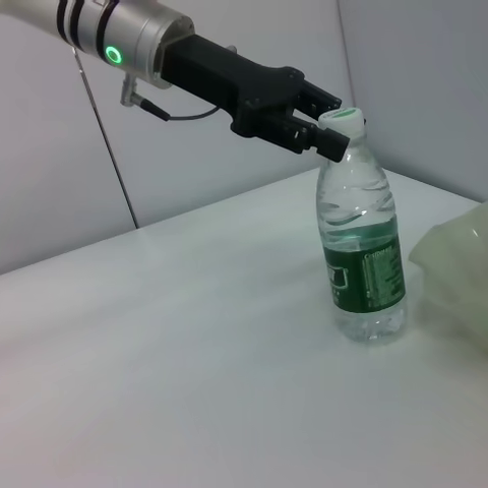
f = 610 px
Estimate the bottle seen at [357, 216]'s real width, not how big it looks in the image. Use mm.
about 60 millimetres
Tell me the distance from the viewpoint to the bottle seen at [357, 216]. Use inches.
about 17.8 inches
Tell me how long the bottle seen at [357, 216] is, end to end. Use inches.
about 7.4 inches
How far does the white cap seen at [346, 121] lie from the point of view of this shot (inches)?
about 17.1 inches
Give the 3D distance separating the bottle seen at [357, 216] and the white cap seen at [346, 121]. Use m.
about 0.069 metres
